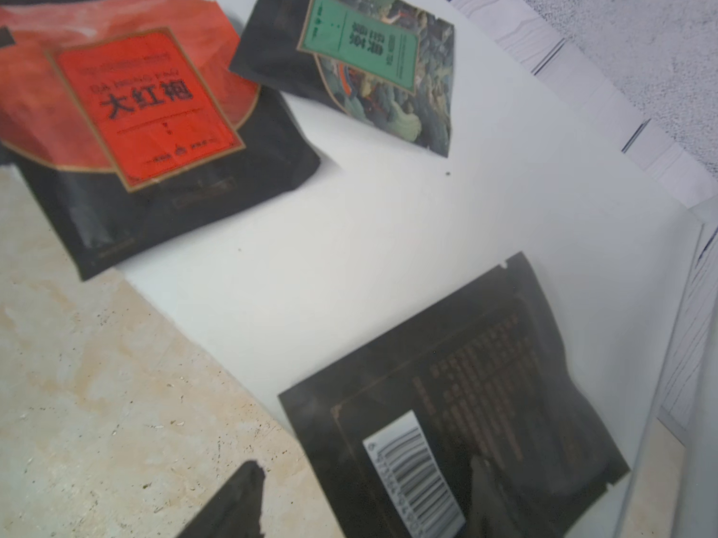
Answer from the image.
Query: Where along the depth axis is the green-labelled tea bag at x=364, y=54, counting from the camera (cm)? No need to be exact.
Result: 14
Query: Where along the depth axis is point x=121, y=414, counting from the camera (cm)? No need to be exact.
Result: 36
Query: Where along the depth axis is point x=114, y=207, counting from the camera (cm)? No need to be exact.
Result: 10
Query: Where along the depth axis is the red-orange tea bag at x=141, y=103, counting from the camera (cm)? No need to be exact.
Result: 11
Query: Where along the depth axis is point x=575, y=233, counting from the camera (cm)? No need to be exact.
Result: 14
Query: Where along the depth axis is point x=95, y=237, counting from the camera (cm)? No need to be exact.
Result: 10
